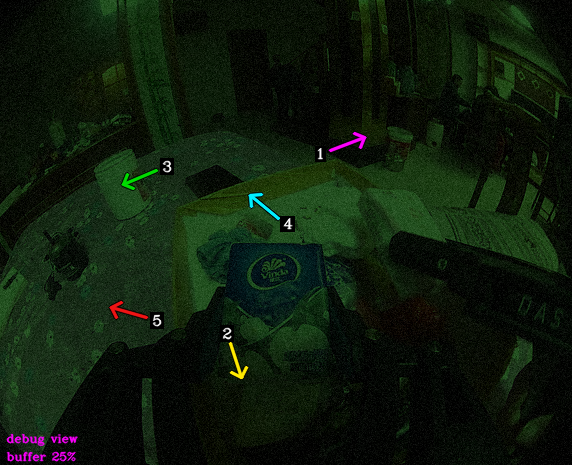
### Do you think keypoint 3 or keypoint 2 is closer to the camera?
That's keypoint 2.

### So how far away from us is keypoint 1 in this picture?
It's 1855 mm away.

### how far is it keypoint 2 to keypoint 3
361 mm

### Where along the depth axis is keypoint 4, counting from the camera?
The depth is 286 mm.

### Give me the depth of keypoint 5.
The camera is 201 mm from keypoint 5.

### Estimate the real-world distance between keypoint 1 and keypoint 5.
~2212 mm

